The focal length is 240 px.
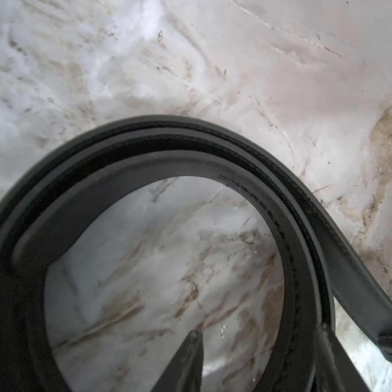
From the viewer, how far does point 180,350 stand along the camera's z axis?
83mm

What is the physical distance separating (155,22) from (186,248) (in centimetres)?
11.1

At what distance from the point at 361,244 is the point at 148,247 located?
115 millimetres

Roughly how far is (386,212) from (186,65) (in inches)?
5.44

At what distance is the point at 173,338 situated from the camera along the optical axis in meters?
0.12

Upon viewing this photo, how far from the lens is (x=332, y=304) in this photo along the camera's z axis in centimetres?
9.4

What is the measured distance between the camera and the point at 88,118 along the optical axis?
0.428 ft

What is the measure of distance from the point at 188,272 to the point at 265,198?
5.0 centimetres

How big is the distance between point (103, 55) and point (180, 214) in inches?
3.24

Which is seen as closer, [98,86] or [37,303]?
[37,303]

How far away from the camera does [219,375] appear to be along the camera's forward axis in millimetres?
114

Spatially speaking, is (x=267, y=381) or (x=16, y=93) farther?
(x=16, y=93)

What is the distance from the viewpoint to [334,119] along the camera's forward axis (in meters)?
0.13

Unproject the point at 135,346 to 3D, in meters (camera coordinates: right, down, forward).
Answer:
(-0.025, 0.063, 0.116)

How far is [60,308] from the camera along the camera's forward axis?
118 millimetres

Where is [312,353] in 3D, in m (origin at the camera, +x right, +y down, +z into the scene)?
(0.047, 0.060, 0.090)

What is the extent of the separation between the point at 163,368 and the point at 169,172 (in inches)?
3.25

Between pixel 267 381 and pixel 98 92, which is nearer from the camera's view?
pixel 267 381

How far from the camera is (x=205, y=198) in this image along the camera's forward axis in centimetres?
12.5

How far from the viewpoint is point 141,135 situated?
0.332 ft

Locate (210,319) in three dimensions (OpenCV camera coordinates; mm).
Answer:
(8, 55, 117)
